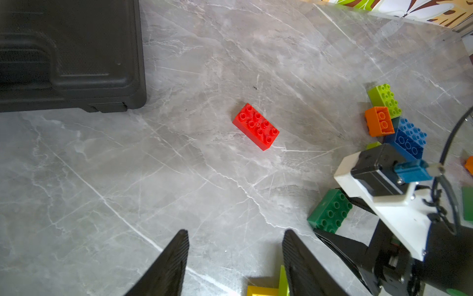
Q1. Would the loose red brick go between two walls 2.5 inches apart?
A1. Yes

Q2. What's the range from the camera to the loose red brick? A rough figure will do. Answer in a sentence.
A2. The loose red brick appears at a camera distance of 9 inches.

